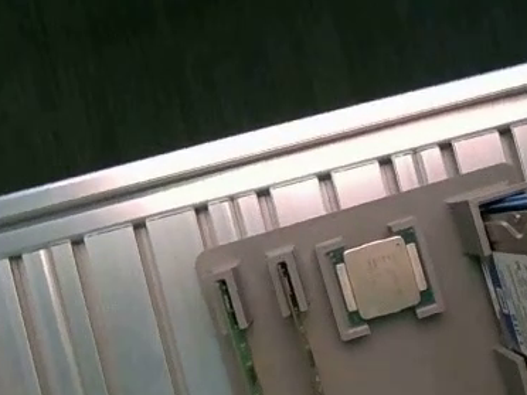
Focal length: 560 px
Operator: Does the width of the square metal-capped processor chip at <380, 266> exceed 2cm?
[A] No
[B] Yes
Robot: B
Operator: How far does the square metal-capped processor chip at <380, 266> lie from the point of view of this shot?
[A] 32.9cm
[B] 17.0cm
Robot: A
